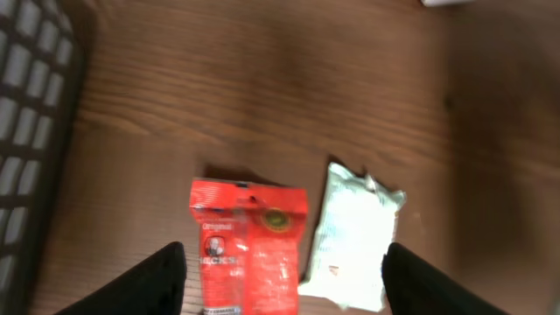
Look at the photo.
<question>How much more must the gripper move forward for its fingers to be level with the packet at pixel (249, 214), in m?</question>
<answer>approximately 0.140 m</answer>
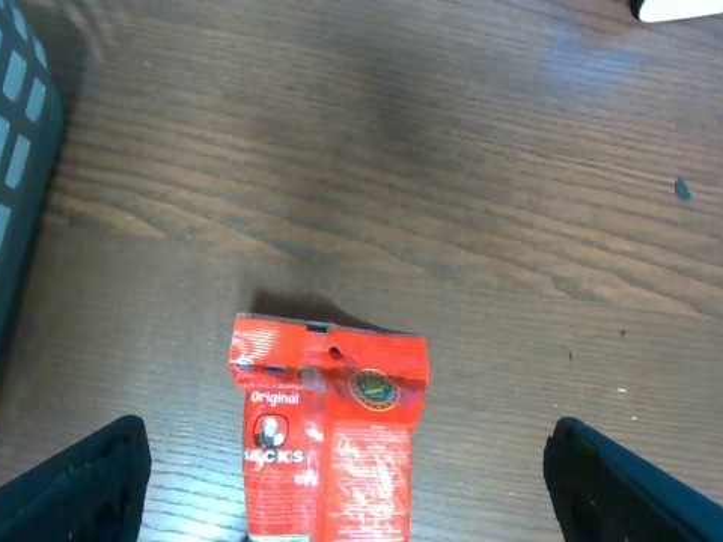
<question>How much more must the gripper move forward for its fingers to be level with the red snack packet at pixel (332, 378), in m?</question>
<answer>approximately 0.135 m</answer>
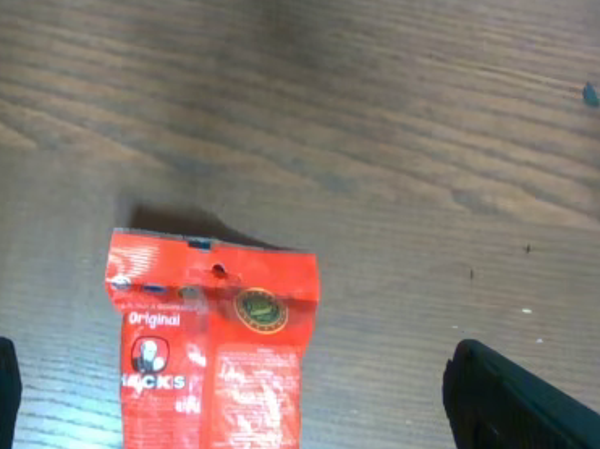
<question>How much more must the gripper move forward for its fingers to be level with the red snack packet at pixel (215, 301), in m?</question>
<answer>approximately 0.134 m</answer>
